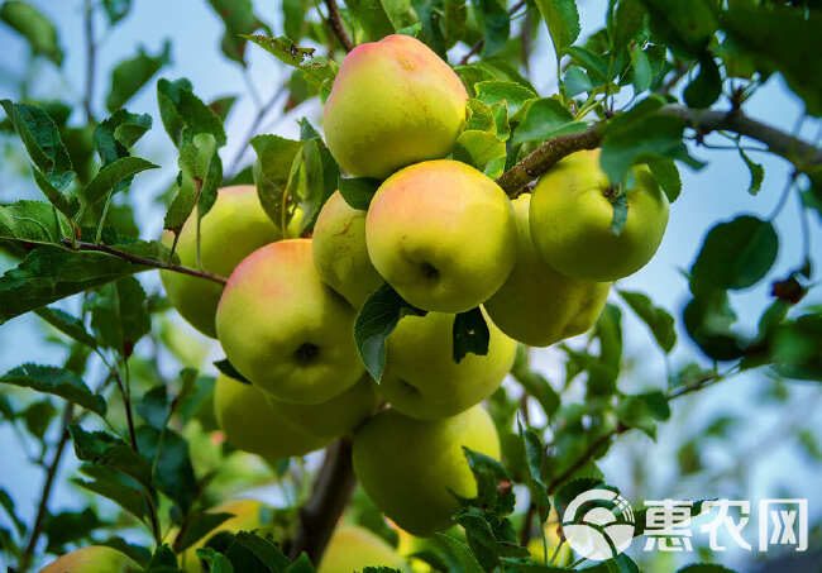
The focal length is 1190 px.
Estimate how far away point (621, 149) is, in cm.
45.7
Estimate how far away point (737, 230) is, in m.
0.469
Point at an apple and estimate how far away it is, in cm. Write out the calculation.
Pixel: (287, 326)
Endpoints: (249, 254), (328, 399)
Size in pixels = √((328 - 249)² + (399 - 254)²) = 165 px
True size ≈ 8.2 cm
Distance from the camera = focal length · true size / size in pixels = 1190 · 8.2 / 165 = 59.1 cm
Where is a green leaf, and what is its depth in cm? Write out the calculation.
Pixel: (380, 326)
Endpoints: (366, 368), (392, 289)
Size in pixels = √((392 - 366)² + (368 - 289)²) = 83 px
True size ≈ 3.8 cm
Distance from the camera = focal length · true size / size in pixels = 1190 · 3.8 / 83 = 54.5 cm
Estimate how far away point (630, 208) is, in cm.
50.6
